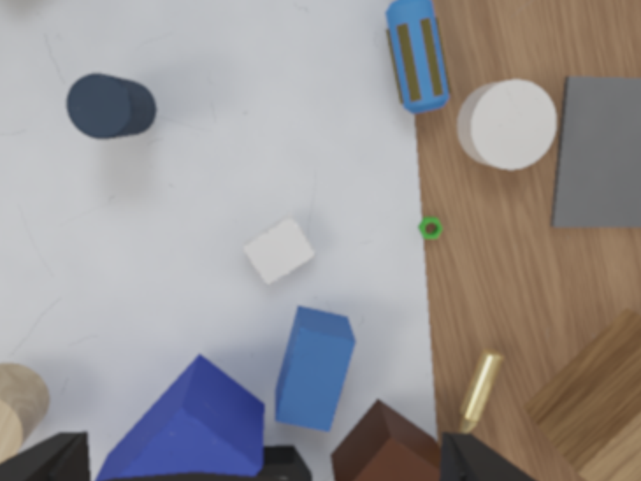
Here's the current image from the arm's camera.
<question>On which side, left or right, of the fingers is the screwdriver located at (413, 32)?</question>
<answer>Right</answer>
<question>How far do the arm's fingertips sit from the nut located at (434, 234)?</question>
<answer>17.7 cm</answer>
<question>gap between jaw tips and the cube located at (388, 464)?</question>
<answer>15.8 cm</answer>
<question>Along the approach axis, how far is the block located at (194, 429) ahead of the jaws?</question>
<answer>10.7 cm</answer>
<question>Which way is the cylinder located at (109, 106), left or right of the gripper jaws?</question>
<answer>Left</answer>
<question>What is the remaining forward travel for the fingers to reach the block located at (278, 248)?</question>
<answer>15.0 cm</answer>
